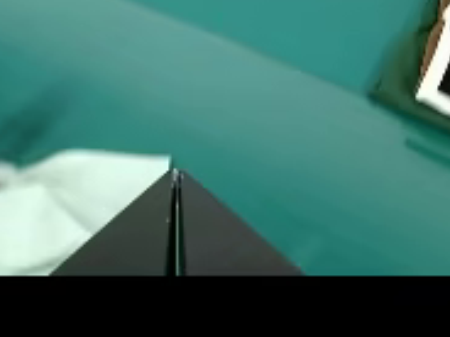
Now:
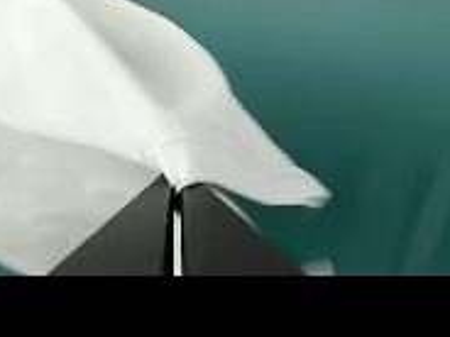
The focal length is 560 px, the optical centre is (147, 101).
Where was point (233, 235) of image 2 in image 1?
on the gripper
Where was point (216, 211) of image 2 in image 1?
on the gripper
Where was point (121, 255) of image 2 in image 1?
on the gripper
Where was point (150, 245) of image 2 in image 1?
on the gripper
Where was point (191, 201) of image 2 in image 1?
on the gripper
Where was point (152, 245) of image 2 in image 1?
on the gripper
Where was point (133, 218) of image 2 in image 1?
on the gripper
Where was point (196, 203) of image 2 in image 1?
on the gripper
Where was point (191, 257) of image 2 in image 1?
on the gripper
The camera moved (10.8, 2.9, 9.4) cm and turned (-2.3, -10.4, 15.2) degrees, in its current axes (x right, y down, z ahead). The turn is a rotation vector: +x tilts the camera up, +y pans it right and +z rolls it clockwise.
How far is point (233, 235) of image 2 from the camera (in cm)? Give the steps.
Same point in image 1: it moves with the camera, so can't triangulate
Estimated depth ≈ 12.0 cm
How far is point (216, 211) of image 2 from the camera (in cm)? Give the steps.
Same point in image 1: it moves with the camera, so can't triangulate
Estimated depth ≈ 13.4 cm
